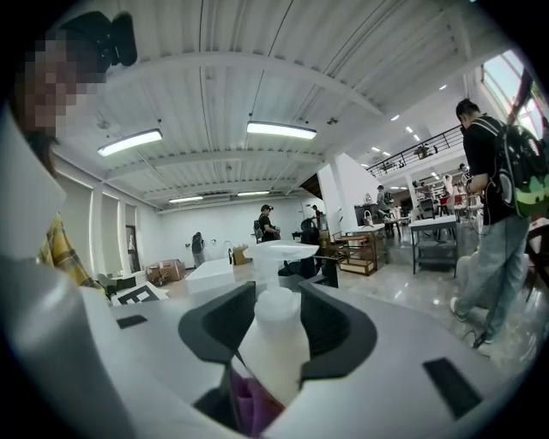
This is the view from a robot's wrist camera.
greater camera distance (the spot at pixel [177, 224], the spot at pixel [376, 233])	spot at pixel [177, 224]
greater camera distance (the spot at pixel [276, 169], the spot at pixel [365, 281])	spot at pixel [276, 169]
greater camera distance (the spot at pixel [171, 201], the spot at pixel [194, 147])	spot at pixel [171, 201]
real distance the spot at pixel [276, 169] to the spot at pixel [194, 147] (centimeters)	242
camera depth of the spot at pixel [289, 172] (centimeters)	431
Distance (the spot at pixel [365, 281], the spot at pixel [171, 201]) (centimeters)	574
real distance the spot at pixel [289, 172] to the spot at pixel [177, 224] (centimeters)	463
